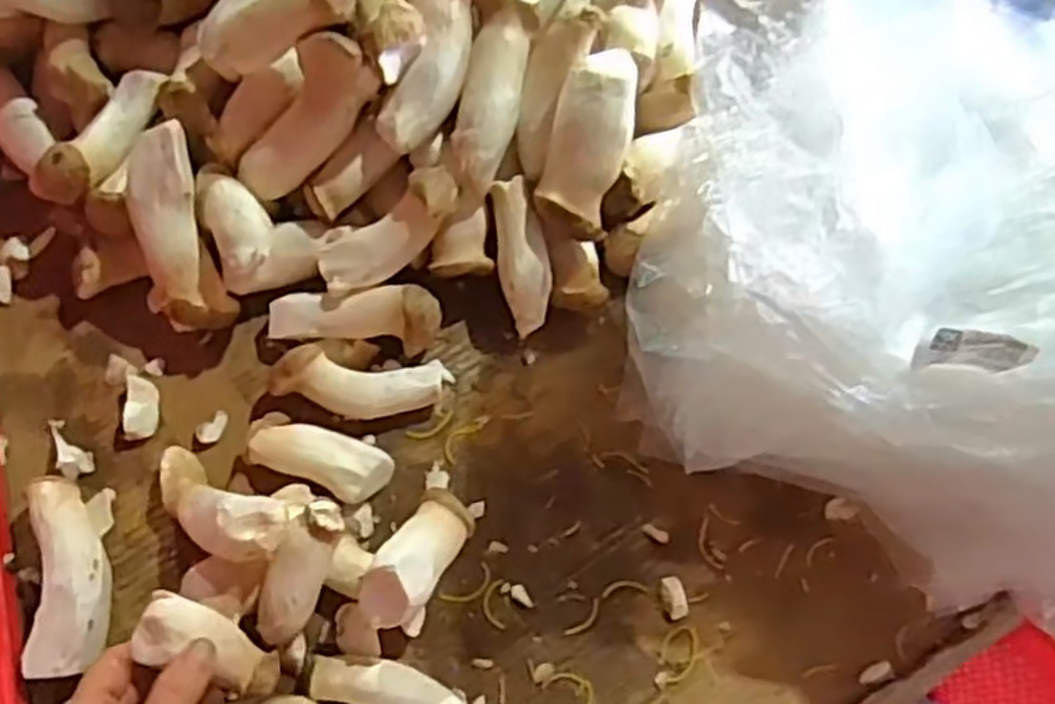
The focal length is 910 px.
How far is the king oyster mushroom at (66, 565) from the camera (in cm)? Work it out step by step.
Edges: (69, 480), (63, 678)
True size: about 11.2 cm
Size in pixels = sqrt((69 - 63)^2 + (678 - 480)^2) = 198 px
Depth = focal length * true size / size in pixels = 910 * 11.2 / 198 = 51.5 cm
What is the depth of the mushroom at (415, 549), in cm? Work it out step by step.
Edges: (454, 495), (372, 625)
True size: about 8.4 cm
Size in pixels = sqrt((454 - 372)^2 + (625 - 495)^2) = 154 px
Depth = focal length * true size / size in pixels = 910 * 8.4 / 154 = 49.6 cm
